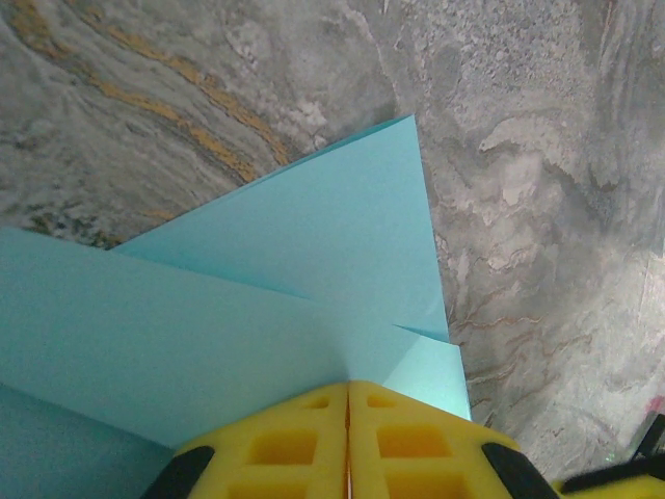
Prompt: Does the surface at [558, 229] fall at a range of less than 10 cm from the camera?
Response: Nope

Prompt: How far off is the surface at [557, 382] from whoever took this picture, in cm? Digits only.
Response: 19

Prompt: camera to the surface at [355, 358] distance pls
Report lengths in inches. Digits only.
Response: 4

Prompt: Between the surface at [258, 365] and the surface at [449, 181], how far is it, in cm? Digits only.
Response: 6

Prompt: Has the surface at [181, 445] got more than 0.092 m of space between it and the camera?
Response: Nope

